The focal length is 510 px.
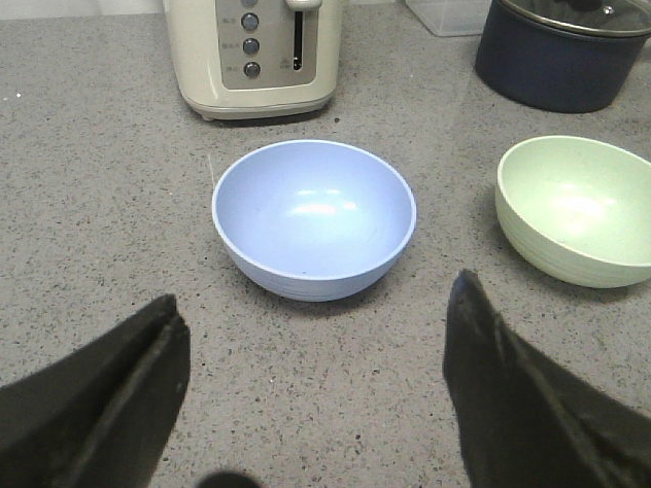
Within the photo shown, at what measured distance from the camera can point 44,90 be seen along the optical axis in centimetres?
49.9

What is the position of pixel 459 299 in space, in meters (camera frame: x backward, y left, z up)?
(-0.115, -0.030, -0.012)

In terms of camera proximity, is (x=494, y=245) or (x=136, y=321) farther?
(x=494, y=245)

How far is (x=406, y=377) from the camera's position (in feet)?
1.02

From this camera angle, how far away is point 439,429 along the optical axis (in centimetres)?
29.1

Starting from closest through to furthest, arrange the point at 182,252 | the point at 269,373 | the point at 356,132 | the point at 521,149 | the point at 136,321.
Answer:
the point at 136,321
the point at 269,373
the point at 182,252
the point at 521,149
the point at 356,132

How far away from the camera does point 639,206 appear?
389mm

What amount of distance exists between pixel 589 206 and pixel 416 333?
193mm

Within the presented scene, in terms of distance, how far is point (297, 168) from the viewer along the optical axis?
38.1 cm

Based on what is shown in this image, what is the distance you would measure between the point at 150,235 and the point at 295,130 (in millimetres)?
175

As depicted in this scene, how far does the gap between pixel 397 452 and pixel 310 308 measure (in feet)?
0.34

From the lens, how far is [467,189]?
0.43 metres

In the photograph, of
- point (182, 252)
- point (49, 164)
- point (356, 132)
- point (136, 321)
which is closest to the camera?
point (136, 321)

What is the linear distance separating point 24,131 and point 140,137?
0.332 ft

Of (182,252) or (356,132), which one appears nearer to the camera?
(182,252)

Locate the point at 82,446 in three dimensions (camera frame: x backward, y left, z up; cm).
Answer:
(-6.8, 3.1, -2.6)

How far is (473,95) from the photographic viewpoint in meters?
0.54

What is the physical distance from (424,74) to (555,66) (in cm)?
13.6

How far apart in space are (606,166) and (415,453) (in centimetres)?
27.0

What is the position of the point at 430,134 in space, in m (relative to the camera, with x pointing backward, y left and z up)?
(-0.487, -0.101, 0.106)

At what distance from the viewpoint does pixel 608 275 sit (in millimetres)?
319

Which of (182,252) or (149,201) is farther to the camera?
(149,201)

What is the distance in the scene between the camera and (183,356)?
0.368 feet
